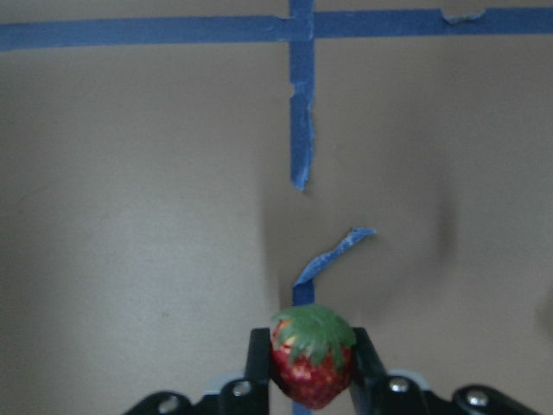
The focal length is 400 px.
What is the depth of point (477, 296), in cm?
16.8
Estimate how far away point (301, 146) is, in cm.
16.1
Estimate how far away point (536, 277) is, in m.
0.167
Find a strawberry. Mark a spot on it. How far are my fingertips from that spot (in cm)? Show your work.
Where the fingertips would meet: pixel (308, 353), depth ≈ 16.0 cm
Strawberry: pixel (312, 341), depth ≈ 13.0 cm
Ahead = object depth - fingertip depth = 13.0 - 16.0 = -3.0 cm
Right of the fingertips ≈ -0.1 cm
Down from the fingertips ≈ -1.5 cm
Distance = √(ahead² + right² + down²) = √((-3.0)² + (-0.1)² + (-1.5)²) = 3.4 cm
